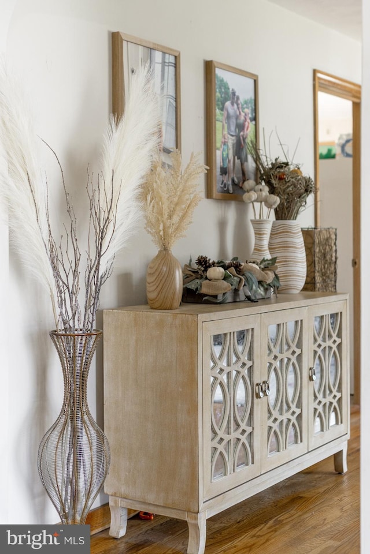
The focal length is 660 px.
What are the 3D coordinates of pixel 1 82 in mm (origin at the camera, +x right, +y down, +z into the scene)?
(-564, -597, 2041)

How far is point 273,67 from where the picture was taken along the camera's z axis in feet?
11.9

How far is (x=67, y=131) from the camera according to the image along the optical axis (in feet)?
8.09

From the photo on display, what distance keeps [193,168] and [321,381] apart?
122 cm

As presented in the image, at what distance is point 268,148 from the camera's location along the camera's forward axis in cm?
359

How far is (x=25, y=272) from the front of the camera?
2.30 meters

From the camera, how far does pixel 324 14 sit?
3814 millimetres

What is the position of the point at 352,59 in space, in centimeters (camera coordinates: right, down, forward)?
(112, -145, 444)

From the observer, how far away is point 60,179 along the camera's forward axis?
244cm

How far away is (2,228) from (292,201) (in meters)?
1.67

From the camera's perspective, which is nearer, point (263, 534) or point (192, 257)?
point (263, 534)

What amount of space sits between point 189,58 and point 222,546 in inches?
82.2

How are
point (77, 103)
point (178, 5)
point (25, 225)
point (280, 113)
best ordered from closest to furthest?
point (25, 225) < point (77, 103) < point (178, 5) < point (280, 113)

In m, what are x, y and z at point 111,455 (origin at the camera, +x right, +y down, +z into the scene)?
(-0.27, 0.67, 2.49)

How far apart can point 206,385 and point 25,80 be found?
1221 mm

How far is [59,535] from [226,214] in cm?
178

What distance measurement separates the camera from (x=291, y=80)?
3785 mm

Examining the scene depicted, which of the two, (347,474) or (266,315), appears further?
(347,474)

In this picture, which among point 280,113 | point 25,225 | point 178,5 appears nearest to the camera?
point 25,225

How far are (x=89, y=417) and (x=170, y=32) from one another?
5.62ft

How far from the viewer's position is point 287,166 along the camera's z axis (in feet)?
11.1

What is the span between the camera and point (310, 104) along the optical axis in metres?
3.98

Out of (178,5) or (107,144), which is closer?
(107,144)
